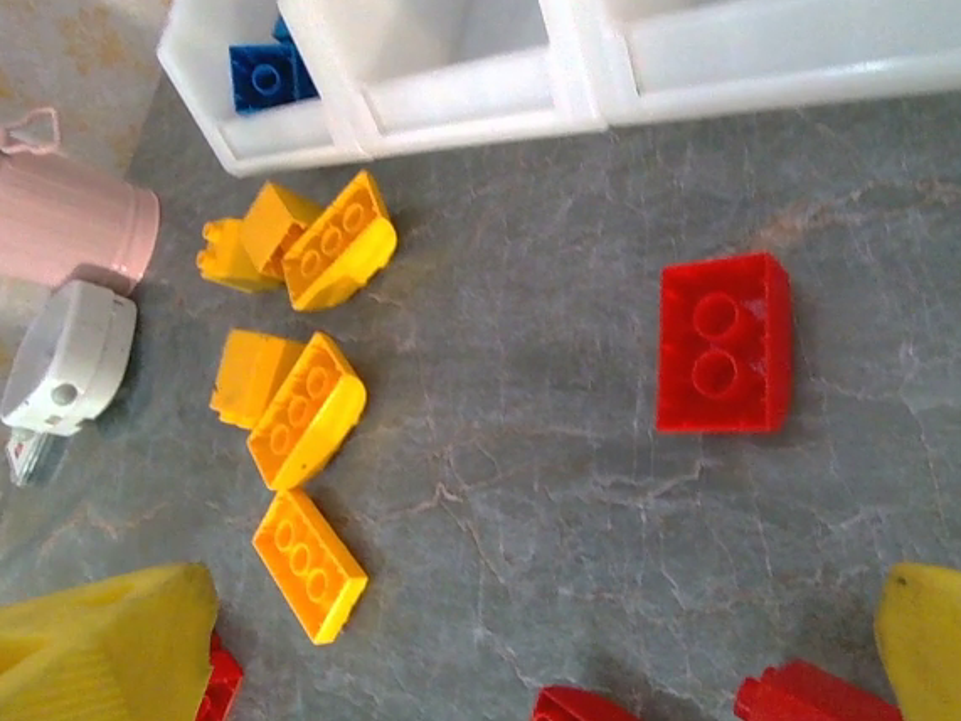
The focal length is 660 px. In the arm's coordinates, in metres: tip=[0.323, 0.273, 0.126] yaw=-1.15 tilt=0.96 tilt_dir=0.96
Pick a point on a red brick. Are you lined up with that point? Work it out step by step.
Red brick: at (724, 342)
Where the gripper would land if it went straight down: (784, 582)
Gap right in the picture ≈ -0.002 m
Gap up in the picture ≈ 0.061 m
Picture right, in the arm's axes = (cos(yaw), sin(yaw)) = (cos(-1.15), sin(-1.15)) = (0.408, -0.913)
Picture up, in the arm's axes = (-sin(yaw), cos(yaw)) = (0.913, 0.408)
Move = gap right × picture right + gap up × picture up = -0.002 × (0.408, -0.913) + 0.061 × (0.913, 0.408) = (0.055, 0.027) m
New position = tip + move = (0.323, 0.273) + (0.055, 0.027) = (0.378, 0.300) m
Length of the move = √(0.055² + 0.027²) = 0.061 m
Lined up (within 0.02 m)? 0.061 ≥ 0.02, so no
